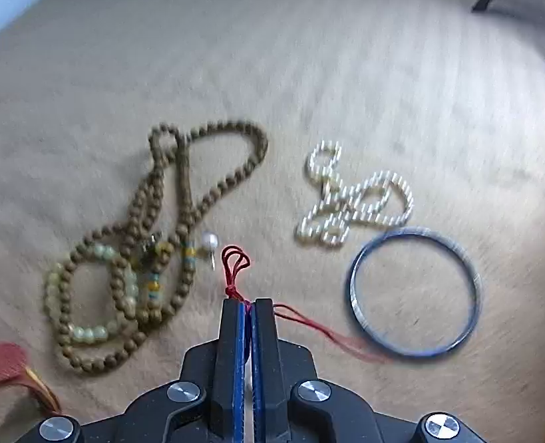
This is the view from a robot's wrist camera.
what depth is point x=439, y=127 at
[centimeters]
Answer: 25.9 cm
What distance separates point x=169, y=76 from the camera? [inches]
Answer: 12.2 in
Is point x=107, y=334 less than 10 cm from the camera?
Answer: No
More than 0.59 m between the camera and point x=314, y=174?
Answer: No
